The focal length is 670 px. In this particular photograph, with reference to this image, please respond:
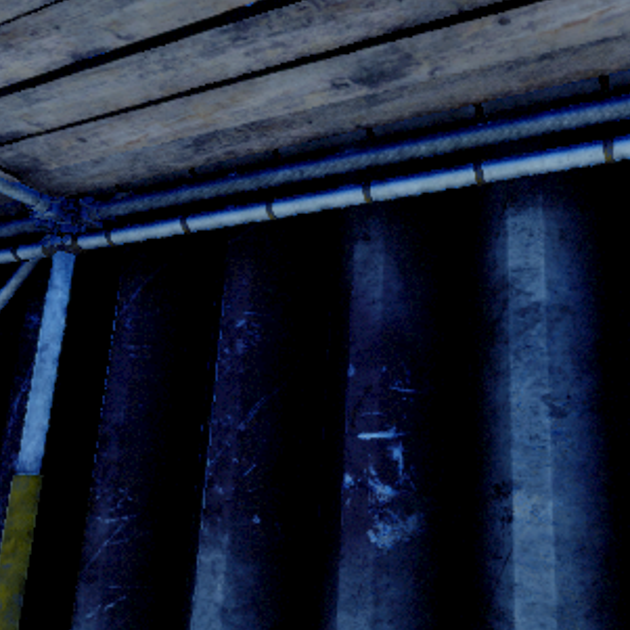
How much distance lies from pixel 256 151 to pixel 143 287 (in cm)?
75

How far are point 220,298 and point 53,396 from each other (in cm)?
85

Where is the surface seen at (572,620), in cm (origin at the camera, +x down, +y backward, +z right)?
(76, -160, 64)

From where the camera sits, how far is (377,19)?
157cm

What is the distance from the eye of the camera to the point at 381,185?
6.65ft

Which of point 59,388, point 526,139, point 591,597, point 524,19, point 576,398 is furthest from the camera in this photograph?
point 59,388

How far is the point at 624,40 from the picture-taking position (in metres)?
1.56

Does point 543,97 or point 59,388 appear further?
point 59,388

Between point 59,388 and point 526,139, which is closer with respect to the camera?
point 526,139

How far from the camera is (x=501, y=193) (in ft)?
6.55

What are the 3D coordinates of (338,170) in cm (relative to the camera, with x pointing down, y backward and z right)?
(-46, -215, 8)

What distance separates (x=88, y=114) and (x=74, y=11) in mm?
442

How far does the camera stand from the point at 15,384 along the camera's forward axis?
2789 mm

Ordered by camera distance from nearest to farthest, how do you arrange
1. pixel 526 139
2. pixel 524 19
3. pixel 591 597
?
1. pixel 524 19
2. pixel 591 597
3. pixel 526 139

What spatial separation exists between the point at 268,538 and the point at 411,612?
0.52 metres

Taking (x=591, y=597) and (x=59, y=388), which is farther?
(x=59, y=388)

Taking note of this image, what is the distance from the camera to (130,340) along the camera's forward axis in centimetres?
255

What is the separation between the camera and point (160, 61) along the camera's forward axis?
1.79 metres

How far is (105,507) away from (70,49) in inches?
58.3

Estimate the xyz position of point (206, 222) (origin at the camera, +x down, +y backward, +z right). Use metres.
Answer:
(-0.31, -2.35, -0.36)

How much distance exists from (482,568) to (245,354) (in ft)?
3.32

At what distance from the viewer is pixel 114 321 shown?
9.23 ft

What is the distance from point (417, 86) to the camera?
180 cm
